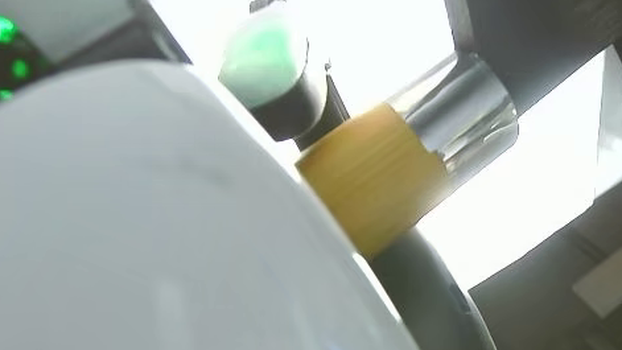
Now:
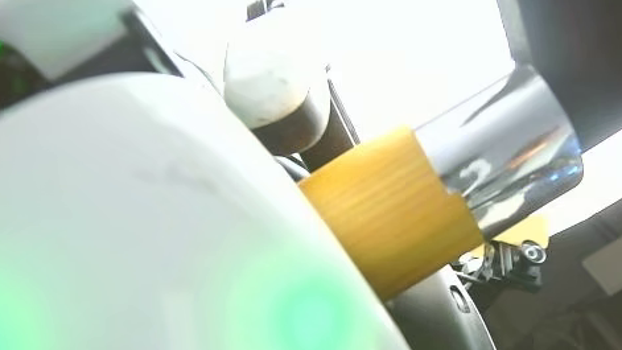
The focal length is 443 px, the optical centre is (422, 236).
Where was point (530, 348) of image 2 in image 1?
out of view
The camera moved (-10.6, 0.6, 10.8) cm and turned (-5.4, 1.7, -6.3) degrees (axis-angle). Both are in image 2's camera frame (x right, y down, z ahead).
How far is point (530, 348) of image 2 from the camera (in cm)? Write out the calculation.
In image 1: out of view, so can't triangulate
Depth by eye ≈ 221.9 cm
